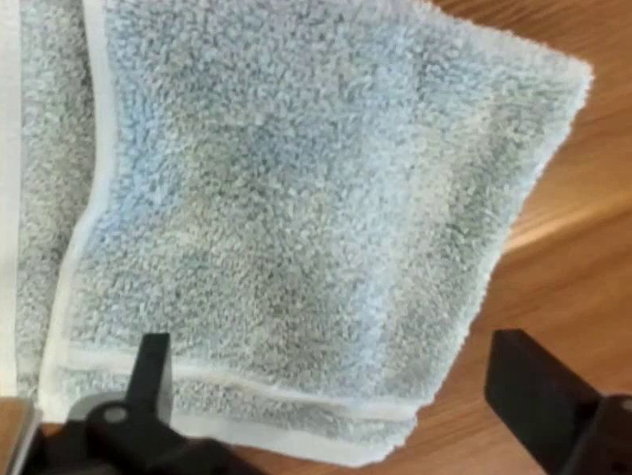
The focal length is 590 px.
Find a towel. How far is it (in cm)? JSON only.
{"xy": [333, 133], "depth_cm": 19.1}
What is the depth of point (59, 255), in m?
0.20
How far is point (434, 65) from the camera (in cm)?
18.7
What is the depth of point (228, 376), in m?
0.23
